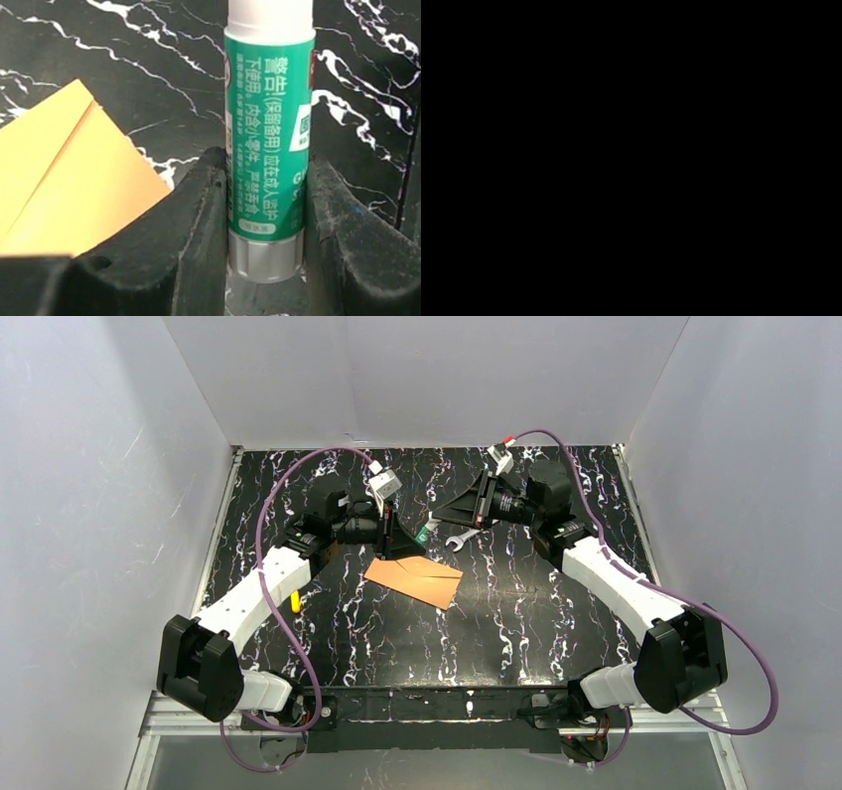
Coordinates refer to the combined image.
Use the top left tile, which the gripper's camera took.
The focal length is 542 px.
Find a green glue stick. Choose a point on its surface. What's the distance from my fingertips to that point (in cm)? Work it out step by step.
Where the fingertips would meet: pixel (266, 159), depth ≈ 14.9 cm
Green glue stick: pixel (268, 115), depth ≈ 11.2 cm
Ahead = object depth − fingertip depth = 11.2 − 14.9 = -3.7 cm
Right of the fingertips ≈ 0.1 cm
Down from the fingertips ≈ -1.3 cm
Straight-line distance = √(ahead² + right² + down²) = √((-3.7)² + 0.1² + (-1.3)²) = 3.9 cm
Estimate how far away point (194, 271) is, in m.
0.081
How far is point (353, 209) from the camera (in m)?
0.099
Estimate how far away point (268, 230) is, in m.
0.123
